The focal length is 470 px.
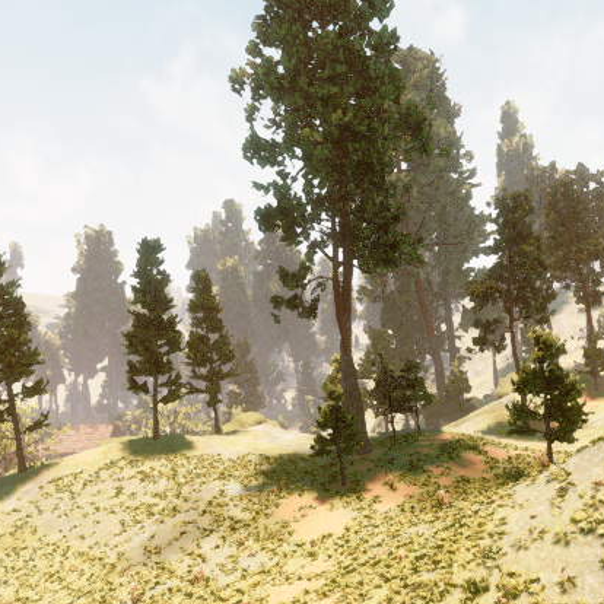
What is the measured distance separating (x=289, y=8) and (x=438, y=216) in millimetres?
45008

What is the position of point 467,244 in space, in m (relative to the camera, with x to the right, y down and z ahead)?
(27.58, -9.42, 74.70)

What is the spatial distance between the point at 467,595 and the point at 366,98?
3196cm

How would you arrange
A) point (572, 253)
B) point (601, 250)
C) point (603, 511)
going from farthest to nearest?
point (572, 253) → point (601, 250) → point (603, 511)

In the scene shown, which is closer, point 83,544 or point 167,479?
point 83,544

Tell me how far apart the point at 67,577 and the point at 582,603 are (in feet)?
83.5

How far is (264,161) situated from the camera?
36509mm

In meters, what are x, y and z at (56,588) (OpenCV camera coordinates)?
(-12.13, 14.46, 24.32)

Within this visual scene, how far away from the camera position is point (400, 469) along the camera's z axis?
2808 centimetres

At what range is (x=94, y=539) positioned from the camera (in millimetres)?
28222

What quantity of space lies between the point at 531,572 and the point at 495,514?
12.9 feet

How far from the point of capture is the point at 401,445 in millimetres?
33302

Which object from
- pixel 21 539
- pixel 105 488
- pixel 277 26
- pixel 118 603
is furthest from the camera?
pixel 277 26

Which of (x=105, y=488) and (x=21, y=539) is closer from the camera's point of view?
(x=21, y=539)

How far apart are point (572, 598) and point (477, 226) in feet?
241

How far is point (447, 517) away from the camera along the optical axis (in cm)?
1745

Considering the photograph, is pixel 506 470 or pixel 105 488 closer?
pixel 506 470

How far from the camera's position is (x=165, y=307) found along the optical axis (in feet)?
133

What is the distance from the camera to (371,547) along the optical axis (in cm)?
1803

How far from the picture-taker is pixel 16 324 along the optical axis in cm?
3734

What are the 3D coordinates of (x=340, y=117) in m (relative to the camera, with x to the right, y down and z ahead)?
(2.78, -11.96, 31.41)

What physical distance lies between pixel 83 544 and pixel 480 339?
35.2 m

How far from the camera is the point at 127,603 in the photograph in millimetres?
20734
